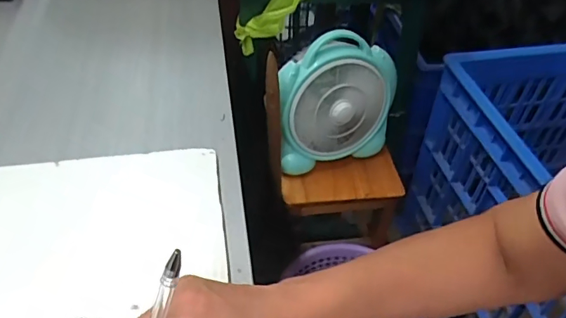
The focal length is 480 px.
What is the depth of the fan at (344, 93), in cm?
84.6
